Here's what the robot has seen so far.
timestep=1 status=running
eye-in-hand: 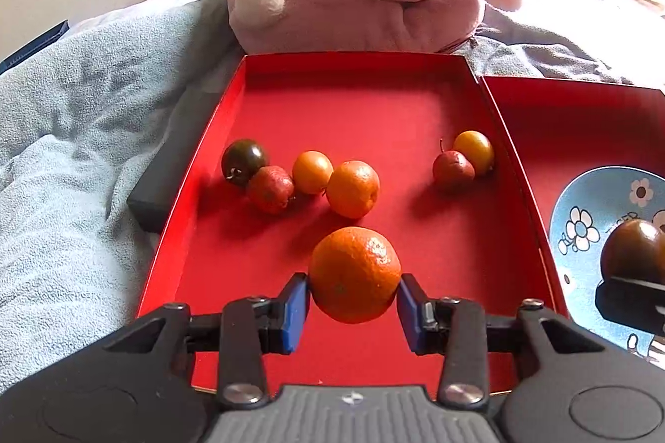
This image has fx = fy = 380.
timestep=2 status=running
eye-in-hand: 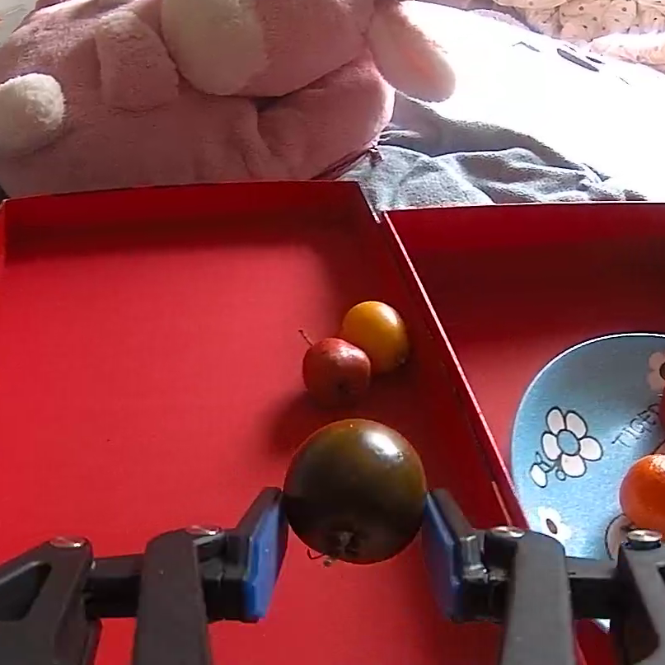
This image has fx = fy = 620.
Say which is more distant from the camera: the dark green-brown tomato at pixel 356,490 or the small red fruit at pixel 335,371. The small red fruit
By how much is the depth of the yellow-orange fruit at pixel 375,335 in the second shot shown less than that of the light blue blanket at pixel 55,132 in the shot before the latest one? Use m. 0.055 m
